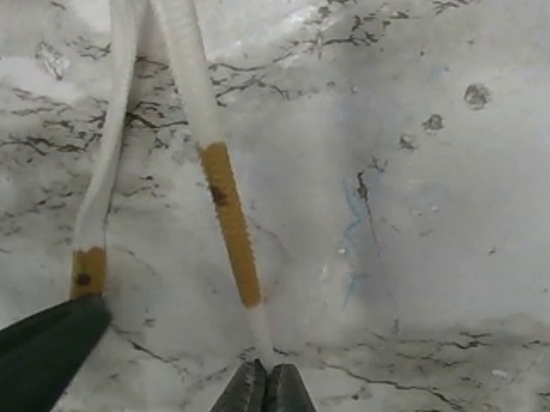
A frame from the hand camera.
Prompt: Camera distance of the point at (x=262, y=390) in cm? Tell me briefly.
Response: The estimated depth of the point at (x=262, y=390) from the camera is 12.1cm.

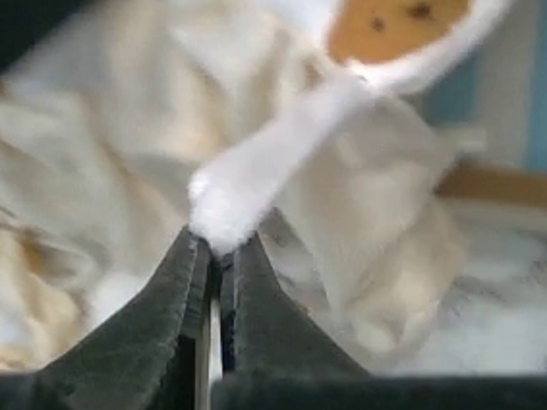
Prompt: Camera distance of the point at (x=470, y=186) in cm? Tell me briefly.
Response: The estimated depth of the point at (x=470, y=186) from the camera is 24.5cm.

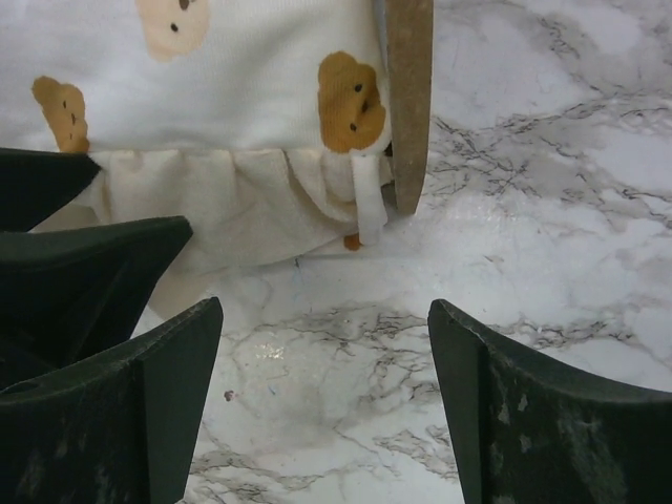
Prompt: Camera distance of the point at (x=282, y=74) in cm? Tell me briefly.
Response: The estimated depth of the point at (x=282, y=74) from the camera is 17.1cm.

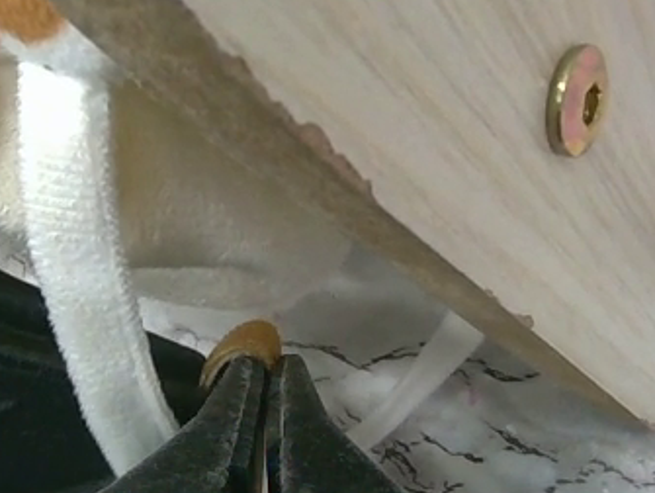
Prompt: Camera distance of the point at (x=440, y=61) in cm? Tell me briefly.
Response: The estimated depth of the point at (x=440, y=61) from the camera is 6.2cm.

